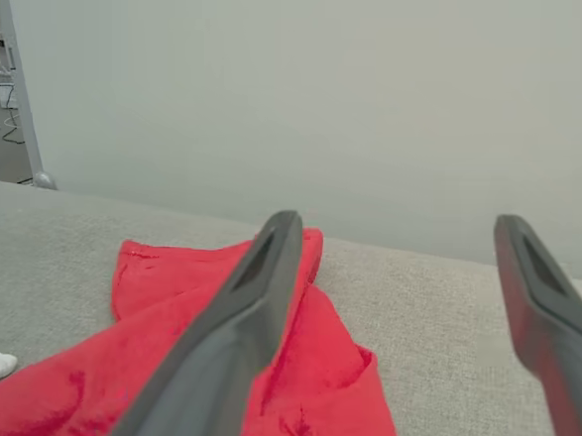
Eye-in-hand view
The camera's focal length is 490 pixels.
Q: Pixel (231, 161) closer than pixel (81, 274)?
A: No
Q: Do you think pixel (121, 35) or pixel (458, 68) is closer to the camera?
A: Pixel (458, 68)
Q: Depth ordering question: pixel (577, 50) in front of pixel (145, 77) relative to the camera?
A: Yes
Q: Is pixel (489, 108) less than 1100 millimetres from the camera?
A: Yes
